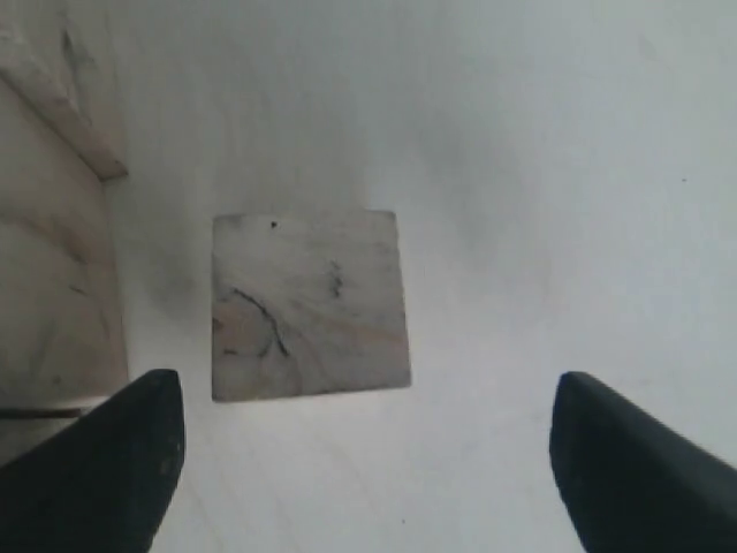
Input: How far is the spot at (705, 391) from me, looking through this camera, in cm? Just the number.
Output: 16.2
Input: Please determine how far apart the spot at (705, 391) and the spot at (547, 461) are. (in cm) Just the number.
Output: 5.1
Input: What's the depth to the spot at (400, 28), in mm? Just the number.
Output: 183
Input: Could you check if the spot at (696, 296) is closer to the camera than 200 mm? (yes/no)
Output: yes
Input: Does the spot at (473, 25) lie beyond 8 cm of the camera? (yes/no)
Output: yes
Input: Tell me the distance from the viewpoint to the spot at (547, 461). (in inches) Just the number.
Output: 6.1
